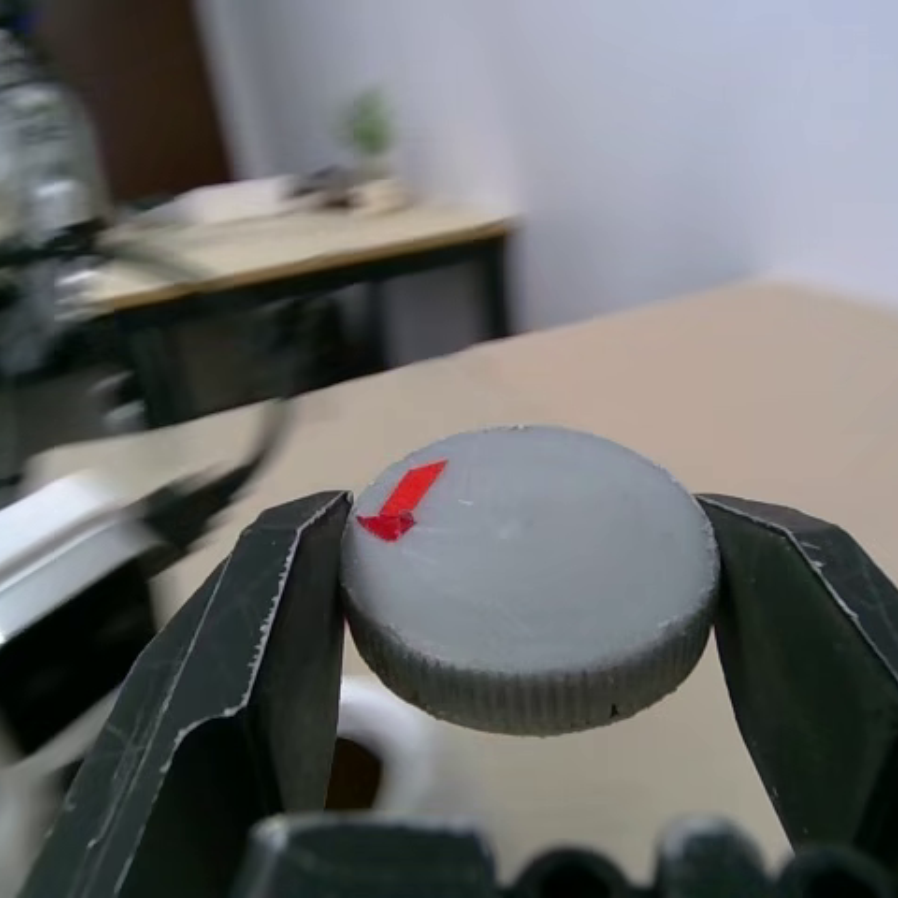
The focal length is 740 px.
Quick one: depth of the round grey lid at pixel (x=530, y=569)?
8.8 cm
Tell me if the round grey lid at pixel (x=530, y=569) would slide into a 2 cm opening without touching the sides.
No
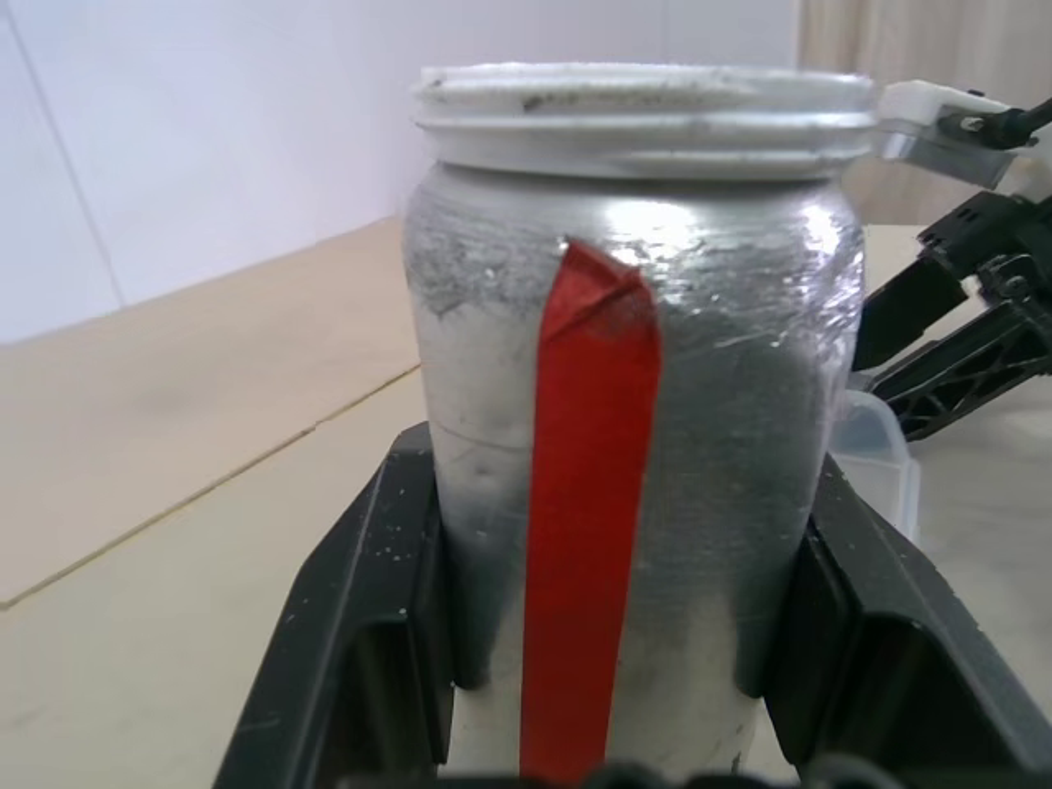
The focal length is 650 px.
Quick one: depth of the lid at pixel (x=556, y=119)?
5.4 cm
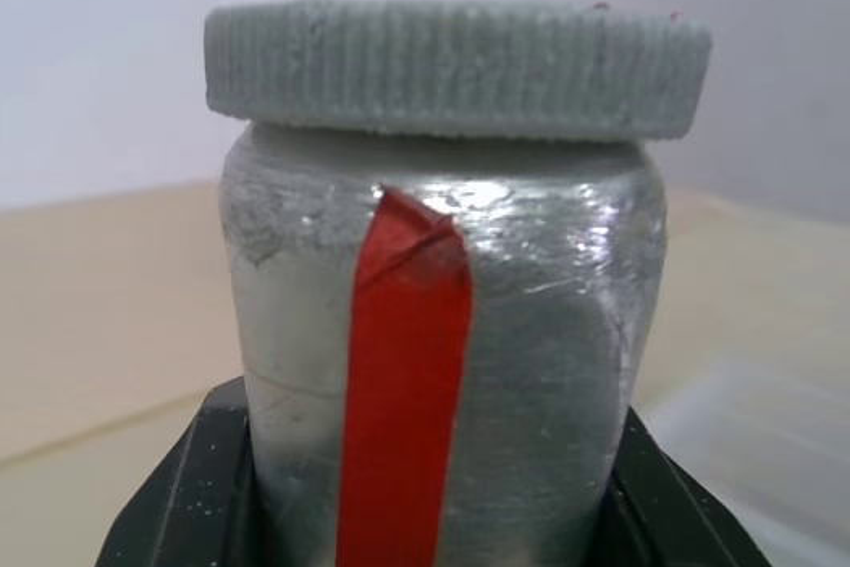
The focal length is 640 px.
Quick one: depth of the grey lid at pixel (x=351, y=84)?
5.5 cm
